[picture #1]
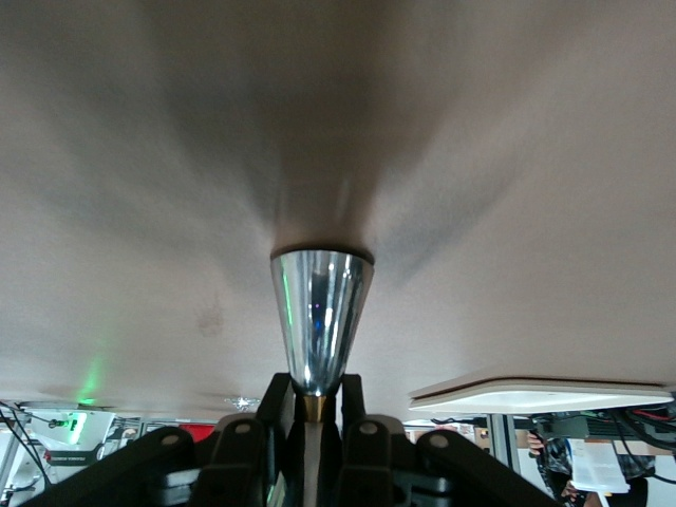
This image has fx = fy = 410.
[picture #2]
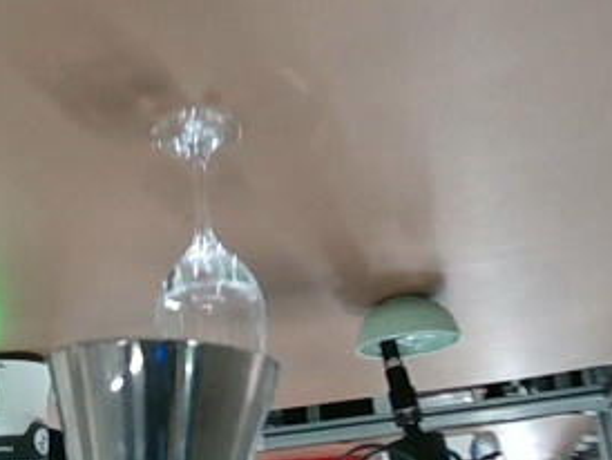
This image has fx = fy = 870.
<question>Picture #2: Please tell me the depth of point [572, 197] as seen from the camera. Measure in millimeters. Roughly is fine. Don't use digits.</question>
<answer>Eight hundred seventy-nine millimetres.</answer>
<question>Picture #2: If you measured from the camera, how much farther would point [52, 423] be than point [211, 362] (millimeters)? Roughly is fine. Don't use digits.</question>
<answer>One thousand fifty-eight millimetres.</answer>
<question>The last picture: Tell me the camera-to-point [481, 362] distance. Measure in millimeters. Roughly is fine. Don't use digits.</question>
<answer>One thousand six hundred two millimetres.</answer>
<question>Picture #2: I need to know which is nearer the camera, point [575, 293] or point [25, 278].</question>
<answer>Point [25, 278].</answer>
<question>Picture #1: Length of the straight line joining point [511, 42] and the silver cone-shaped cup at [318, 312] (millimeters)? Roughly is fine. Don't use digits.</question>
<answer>Ninety-eight millimetres.</answer>
